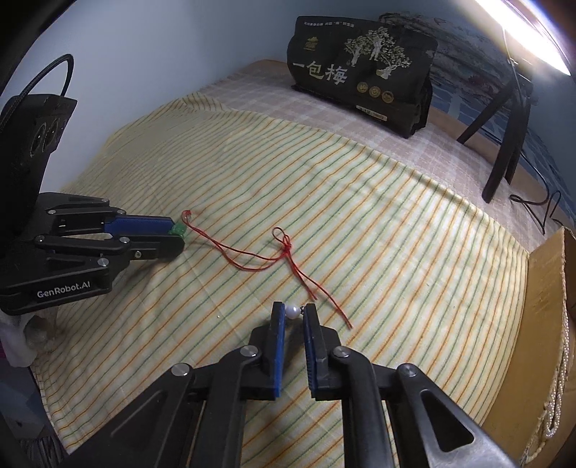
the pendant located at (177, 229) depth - 15.7 centimetres
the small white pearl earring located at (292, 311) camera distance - 12.4 centimetres
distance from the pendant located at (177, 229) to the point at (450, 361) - 22.1 centimetres
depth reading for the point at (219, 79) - 37.8 centimetres
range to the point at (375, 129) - 23.7 centimetres
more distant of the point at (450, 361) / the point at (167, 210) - the point at (167, 210)
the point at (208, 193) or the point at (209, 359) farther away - the point at (208, 193)
